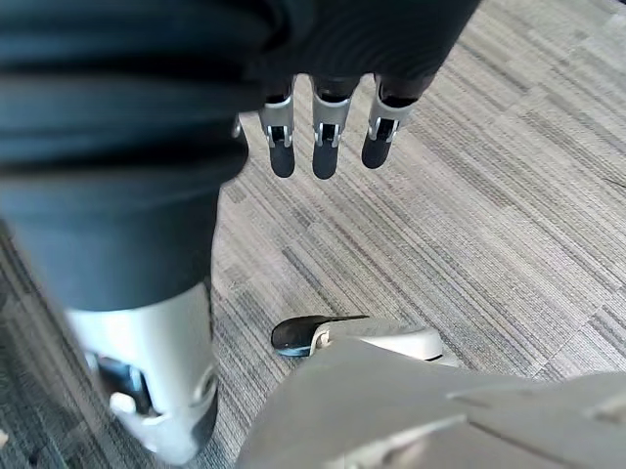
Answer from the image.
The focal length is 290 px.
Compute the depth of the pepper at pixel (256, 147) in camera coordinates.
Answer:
not found
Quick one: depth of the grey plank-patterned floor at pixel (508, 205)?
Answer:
0.552 m
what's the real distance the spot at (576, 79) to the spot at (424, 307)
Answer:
0.585 m
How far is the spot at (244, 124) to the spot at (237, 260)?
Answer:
0.324 m
